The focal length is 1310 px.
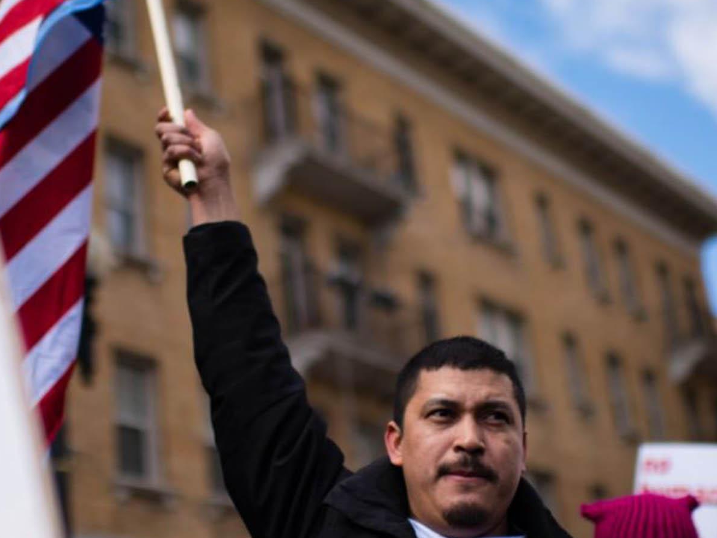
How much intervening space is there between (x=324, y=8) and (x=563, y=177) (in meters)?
9.54

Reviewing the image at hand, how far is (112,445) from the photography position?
57.4 ft

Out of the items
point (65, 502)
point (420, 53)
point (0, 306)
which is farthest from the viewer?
point (420, 53)

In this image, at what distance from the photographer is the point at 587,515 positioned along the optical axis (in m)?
4.52

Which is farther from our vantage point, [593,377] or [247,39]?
[593,377]

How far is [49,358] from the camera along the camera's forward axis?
14.5 ft

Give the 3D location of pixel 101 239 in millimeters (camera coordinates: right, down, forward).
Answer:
(-2065, -238, 10406)

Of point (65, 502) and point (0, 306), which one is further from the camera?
point (65, 502)

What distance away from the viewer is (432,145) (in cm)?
2747

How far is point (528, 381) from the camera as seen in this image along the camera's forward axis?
27751mm

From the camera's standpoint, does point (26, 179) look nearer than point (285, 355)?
No

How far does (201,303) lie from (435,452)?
694 mm

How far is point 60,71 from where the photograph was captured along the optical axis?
511cm

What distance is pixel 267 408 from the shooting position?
10.6 ft

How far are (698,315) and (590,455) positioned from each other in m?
8.90

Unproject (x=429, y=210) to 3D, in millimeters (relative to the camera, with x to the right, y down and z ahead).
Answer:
(1409, -1165, 26342)

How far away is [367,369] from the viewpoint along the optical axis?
22.1m

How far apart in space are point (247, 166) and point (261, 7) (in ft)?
11.5

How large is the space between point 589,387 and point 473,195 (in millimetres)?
5330

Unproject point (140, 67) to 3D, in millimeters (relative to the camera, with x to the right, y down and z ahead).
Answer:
(-3393, -3146, 20107)

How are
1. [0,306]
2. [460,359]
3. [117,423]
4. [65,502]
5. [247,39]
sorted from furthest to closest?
[247,39]
[117,423]
[65,502]
[460,359]
[0,306]

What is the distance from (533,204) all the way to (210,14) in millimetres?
11094

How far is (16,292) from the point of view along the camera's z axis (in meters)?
4.59
